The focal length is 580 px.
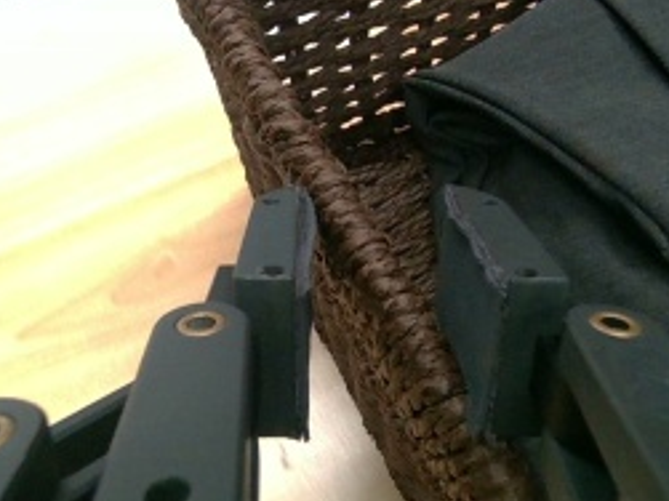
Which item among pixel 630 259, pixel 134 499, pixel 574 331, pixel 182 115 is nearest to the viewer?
pixel 134 499

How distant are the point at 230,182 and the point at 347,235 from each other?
163mm

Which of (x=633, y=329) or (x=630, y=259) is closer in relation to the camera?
(x=633, y=329)

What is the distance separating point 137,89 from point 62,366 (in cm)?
14.2

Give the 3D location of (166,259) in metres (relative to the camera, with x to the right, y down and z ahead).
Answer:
(-0.070, 0.004, 0.242)

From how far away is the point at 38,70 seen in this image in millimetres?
301

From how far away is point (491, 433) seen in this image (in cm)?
8.2

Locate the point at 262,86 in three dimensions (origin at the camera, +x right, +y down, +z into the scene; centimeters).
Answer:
(-1.6, -3.7, 13.1)

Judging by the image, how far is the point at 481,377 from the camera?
0.083m

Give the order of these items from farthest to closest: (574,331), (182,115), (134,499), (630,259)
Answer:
(182,115) → (630,259) → (574,331) → (134,499)

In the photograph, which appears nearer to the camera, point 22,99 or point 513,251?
point 513,251

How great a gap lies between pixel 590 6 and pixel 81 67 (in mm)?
245

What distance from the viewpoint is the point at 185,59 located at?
0.295 m

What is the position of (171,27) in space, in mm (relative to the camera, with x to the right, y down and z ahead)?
(-86, -119, 307)

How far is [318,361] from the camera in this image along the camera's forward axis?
0.216 metres

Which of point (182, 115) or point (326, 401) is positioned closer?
point (326, 401)

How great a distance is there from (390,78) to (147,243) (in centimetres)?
12.5

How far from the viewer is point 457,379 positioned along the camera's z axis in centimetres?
9.1

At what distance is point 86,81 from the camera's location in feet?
0.967

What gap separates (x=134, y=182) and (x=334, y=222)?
182mm

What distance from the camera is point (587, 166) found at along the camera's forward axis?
20.0cm

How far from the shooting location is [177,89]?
28.6 centimetres
